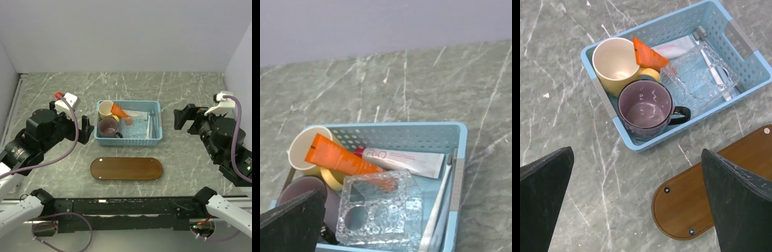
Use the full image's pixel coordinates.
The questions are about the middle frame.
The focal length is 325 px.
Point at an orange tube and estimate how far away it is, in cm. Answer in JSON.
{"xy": [338, 156], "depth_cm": 49.5}
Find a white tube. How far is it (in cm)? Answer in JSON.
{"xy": [405, 160], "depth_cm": 55.8}
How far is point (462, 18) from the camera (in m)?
0.658
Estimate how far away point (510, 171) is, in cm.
52.5
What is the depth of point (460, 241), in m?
0.486
